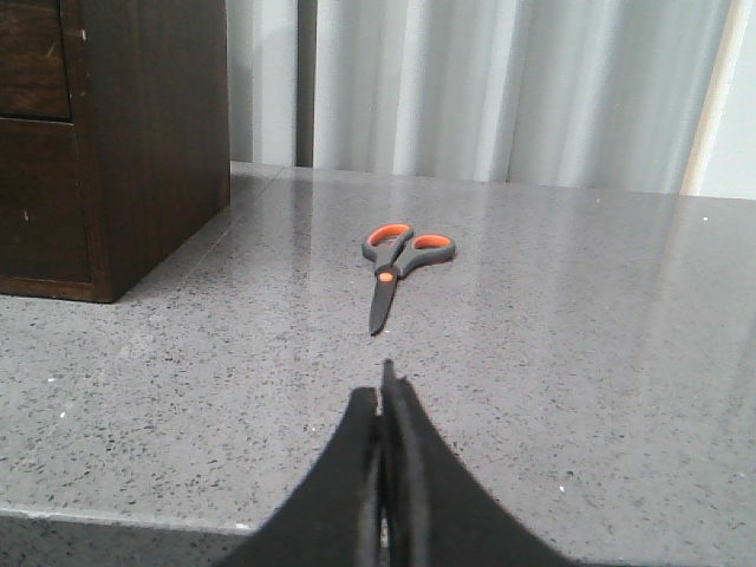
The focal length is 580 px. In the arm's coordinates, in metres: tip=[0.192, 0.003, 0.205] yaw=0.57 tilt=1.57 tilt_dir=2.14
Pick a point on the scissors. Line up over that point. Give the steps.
Scissors: at (392, 266)
Going straight down, the gripper lands: below the image
Error right in the image ~ 0.012 m
Error up in the image ~ 0.332 m
Image right, in the arm's axes = (cos(yaw), sin(yaw)) = (cos(0.57), sin(0.57)) = (0.842, 0.540)
Image up, in the arm's axes = (-sin(yaw), cos(yaw)) = (-0.540, 0.842)
Move = error right * image right + error up * image up = 0.012 * (0.842, 0.540) + 0.332 * (-0.540, 0.842) = (-0.169, 0.286) m
Target = tip + move = (0.192, 0.003) + (-0.169, 0.286) = (0.023, 0.289) m
Distance to move = sqrt((-0.169)**2 + 0.286**2) = 0.332 m
Lined up before moving (within 0.02 m)? 0.332 >= 0.02, so no
